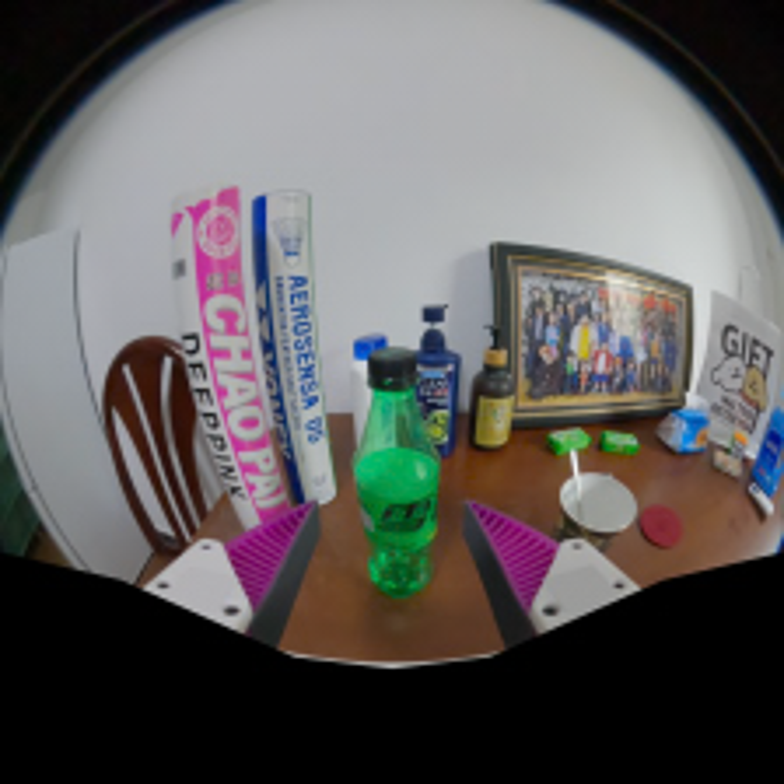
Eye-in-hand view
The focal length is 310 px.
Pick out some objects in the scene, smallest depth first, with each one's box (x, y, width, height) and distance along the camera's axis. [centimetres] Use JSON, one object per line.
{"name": "green plastic bottle", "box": [354, 346, 87, 252], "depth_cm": 19.3}
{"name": "pink shuttlecock tube", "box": [172, 186, 118, 342], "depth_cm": 22.7}
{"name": "white cup", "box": [556, 472, 81, 78], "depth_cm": 26.7}
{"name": "white bottle blue cap", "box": [354, 332, 34, 28], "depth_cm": 40.0}
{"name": "dark blue pump bottle", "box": [416, 304, 46, 154], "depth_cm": 43.3}
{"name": "green small packet", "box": [598, 430, 42, 25], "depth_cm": 45.6}
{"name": "brown wooden chair", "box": [102, 336, 104, 220], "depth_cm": 46.9}
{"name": "green small packet", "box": [546, 427, 46, 28], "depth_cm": 47.9}
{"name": "framed group photo", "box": [490, 242, 203, 185], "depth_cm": 52.1}

